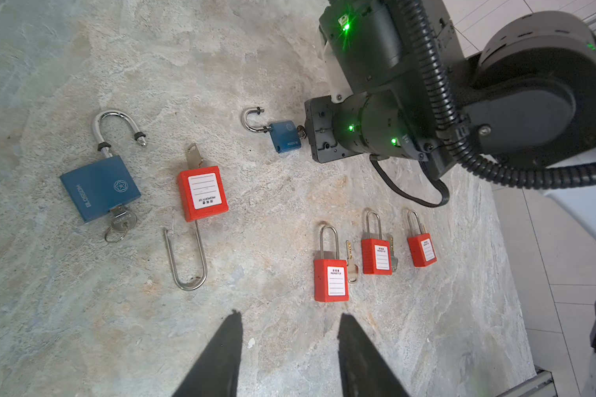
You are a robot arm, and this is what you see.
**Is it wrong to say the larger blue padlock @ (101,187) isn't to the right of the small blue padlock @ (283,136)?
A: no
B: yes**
A: no

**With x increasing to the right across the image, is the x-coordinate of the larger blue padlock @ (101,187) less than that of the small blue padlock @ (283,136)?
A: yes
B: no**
A: yes

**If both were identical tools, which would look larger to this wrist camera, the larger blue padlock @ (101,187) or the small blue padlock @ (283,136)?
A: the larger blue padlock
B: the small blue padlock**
A: the larger blue padlock

